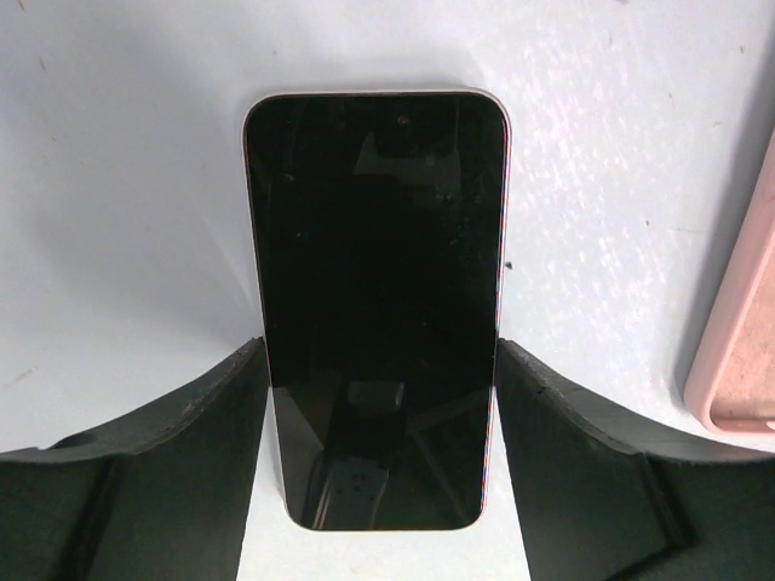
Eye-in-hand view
Query: Can I get the width of the black-screened phone in centimetres? Tell me briefly.
Result: The estimated width of the black-screened phone is 6.9 centimetres.
Query: What distance separates the black-screened phone from the camera in centimetres? Tell me briefly.
Result: Relative to the camera, the black-screened phone sits at a depth of 13.9 centimetres.
